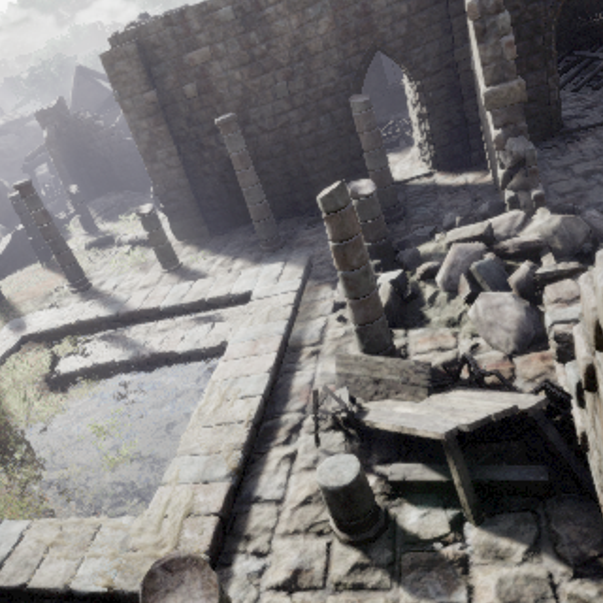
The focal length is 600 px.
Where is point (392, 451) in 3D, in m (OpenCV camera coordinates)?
(1.27, 2.16, 8.85)

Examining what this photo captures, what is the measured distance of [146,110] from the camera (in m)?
18.7

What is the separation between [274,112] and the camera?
1862 centimetres

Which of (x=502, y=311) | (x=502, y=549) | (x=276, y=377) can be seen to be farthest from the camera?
(x=276, y=377)

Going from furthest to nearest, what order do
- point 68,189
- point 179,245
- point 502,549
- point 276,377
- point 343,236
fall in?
1. point 68,189
2. point 179,245
3. point 276,377
4. point 343,236
5. point 502,549

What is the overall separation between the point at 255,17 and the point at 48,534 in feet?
48.3

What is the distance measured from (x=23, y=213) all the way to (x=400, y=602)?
68.4ft

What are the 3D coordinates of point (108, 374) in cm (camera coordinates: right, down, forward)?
(-478, 178, 1434)

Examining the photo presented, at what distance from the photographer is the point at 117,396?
1325cm

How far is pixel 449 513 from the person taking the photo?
7660mm

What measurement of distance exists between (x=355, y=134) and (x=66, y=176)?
17.9 meters

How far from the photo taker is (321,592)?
23.6 feet

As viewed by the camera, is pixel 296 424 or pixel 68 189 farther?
pixel 68 189

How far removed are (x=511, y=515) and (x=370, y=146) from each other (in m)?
10.5

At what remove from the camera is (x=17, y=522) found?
9277 mm

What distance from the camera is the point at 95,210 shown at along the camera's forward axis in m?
28.5

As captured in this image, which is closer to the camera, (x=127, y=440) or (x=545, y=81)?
(x=127, y=440)

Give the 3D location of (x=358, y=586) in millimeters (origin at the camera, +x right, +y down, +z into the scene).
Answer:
(637, 3336, 7115)

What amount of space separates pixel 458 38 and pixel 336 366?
10.8 meters

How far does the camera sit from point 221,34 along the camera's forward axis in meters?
17.7

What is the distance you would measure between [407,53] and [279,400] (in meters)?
11.4

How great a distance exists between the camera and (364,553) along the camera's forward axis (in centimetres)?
750

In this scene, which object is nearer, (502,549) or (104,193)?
(502,549)
